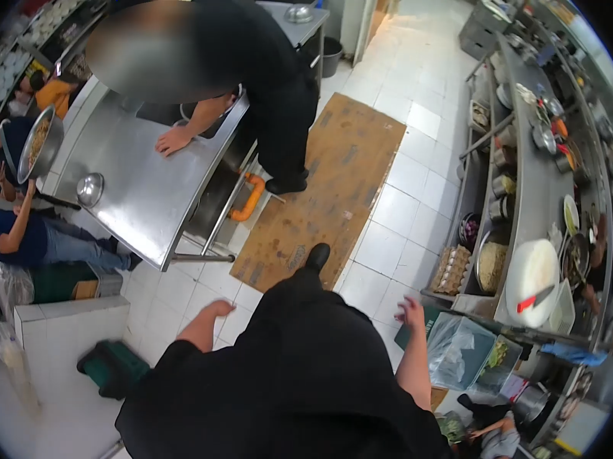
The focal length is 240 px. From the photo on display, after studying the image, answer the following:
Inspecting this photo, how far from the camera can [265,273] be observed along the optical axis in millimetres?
1440

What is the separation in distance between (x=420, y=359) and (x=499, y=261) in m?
0.78

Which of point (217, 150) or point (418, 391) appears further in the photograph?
point (217, 150)

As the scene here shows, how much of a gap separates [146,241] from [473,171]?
1.99 m

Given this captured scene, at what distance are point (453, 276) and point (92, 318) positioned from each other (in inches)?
85.76

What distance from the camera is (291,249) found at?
4.857ft

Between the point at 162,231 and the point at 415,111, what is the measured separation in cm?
193.6

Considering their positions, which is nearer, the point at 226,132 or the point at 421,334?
the point at 421,334

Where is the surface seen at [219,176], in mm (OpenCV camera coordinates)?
(-424, -263, 1092)

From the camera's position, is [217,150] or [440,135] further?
[440,135]

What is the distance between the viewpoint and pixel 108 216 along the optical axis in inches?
27.83

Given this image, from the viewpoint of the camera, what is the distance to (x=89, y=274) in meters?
0.98

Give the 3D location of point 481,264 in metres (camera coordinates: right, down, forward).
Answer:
(0.804, 0.154, 0.857)

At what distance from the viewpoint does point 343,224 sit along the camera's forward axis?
1492 millimetres

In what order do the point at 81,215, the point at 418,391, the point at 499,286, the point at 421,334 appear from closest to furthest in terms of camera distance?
the point at 418,391 < the point at 421,334 < the point at 499,286 < the point at 81,215

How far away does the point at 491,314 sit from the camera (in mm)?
735

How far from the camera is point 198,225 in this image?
121.5 centimetres

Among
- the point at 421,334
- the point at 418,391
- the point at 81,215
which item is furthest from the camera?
the point at 81,215

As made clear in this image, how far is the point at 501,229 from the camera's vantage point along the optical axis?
0.90 meters

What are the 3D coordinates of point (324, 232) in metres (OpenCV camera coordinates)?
(0.110, 0.021, 1.484)

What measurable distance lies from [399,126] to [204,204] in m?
1.47

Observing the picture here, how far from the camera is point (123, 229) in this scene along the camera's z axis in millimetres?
697

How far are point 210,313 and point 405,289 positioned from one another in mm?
1253
